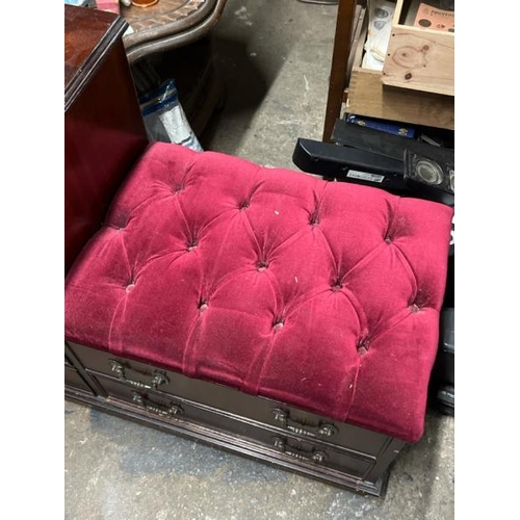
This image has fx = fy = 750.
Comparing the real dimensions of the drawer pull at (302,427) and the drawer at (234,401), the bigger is the drawer.
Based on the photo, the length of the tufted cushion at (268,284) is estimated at 19.9 inches.
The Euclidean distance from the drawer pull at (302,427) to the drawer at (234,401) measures 4.3 inches.
